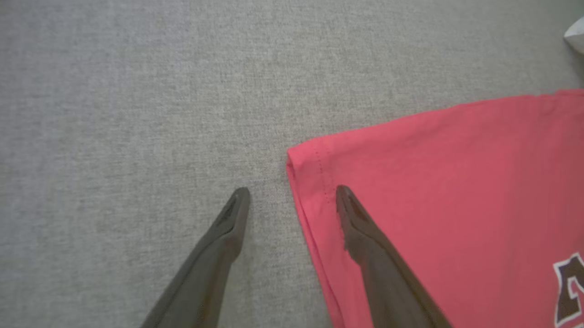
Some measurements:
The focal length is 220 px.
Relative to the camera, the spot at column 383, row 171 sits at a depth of 117 mm.
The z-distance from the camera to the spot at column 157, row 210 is 93 mm.
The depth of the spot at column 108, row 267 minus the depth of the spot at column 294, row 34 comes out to -43 mm.
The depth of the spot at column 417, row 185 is 119 mm.
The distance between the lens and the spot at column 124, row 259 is 87 mm.
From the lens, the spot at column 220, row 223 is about 82 mm away.
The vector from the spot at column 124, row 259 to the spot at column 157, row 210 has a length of 23 mm.
